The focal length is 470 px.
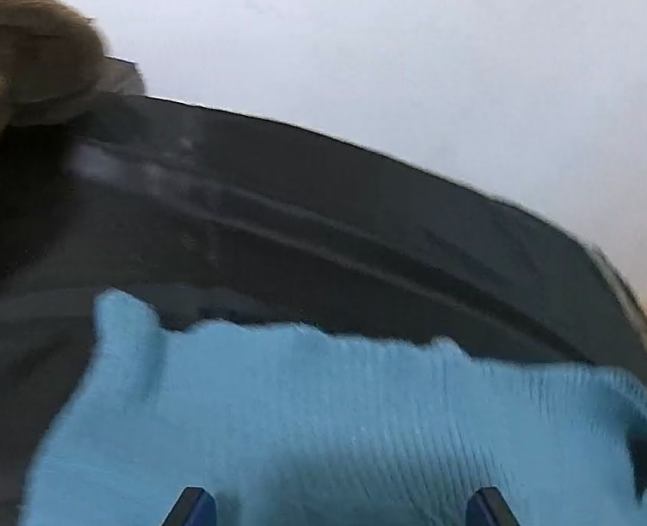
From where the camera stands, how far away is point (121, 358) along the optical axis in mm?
160

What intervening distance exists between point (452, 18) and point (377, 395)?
800 millimetres

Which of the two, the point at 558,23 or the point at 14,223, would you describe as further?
the point at 558,23

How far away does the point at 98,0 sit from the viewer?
0.744 meters

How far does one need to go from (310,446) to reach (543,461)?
0.431 ft

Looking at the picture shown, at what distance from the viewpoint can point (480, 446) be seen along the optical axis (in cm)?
19.8

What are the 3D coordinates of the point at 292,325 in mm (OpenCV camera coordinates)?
(-14, 28, 208)

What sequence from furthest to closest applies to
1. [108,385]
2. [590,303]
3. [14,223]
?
[590,303] → [14,223] → [108,385]

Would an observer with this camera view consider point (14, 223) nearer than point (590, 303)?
Yes

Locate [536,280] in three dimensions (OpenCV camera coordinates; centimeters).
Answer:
(19.6, 1.0, 40.9)

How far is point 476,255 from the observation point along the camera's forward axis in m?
0.379

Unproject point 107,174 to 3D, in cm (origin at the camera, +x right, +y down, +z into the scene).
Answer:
(-12.3, -5.6, 25.0)

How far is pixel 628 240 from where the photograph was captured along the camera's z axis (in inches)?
40.02

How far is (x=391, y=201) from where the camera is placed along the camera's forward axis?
1.225 ft

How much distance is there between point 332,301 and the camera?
256 mm

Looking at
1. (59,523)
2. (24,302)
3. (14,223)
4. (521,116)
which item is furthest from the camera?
(521,116)

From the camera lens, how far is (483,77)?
0.834 metres

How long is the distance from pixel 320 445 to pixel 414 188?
295 millimetres

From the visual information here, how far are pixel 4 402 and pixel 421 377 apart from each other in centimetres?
18.4

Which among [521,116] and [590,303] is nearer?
[590,303]

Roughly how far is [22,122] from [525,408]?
338mm

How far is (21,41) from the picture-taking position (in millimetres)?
192

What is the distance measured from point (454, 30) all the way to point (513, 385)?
0.754 m
